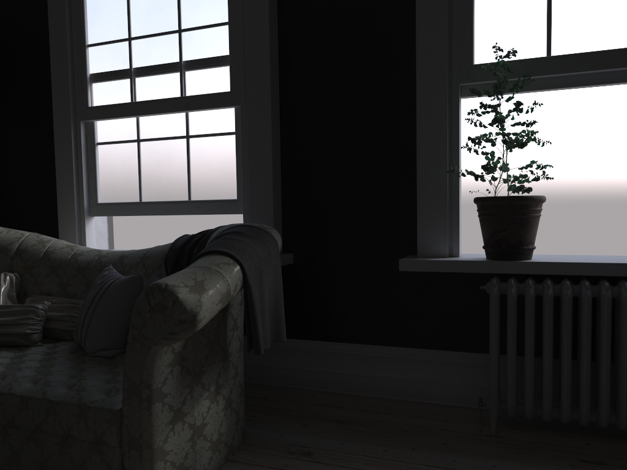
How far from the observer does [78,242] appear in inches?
164

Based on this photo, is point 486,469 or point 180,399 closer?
point 180,399

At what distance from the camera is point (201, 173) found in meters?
3.83

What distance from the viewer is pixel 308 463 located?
2577 mm

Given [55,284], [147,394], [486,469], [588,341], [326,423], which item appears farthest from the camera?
[55,284]

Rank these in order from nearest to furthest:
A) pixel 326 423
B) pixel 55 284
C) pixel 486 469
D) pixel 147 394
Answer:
pixel 147 394 → pixel 486 469 → pixel 326 423 → pixel 55 284

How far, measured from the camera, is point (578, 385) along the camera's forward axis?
2.89 m

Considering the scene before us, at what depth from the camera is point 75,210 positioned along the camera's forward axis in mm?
4131

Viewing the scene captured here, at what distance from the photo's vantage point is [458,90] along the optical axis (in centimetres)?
309

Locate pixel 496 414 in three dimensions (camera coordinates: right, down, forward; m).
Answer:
(0.97, 0.89, 2.88)

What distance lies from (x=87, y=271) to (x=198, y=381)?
1.51 metres

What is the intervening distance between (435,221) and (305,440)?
142 cm

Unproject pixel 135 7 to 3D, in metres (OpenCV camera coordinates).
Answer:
(-1.27, -1.70, 3.88)

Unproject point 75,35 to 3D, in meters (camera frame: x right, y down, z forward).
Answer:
(-1.78, -1.57, 4.05)

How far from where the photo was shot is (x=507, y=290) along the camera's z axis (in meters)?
2.84

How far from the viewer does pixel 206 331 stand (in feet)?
7.80

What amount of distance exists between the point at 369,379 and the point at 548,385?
3.64 feet

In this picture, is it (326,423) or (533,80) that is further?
(326,423)

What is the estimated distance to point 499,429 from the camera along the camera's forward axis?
9.61 ft

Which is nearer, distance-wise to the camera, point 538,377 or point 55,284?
point 538,377

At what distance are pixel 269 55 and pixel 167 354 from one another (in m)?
2.14

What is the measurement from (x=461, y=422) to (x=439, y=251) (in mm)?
966

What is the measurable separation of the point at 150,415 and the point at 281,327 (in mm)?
749
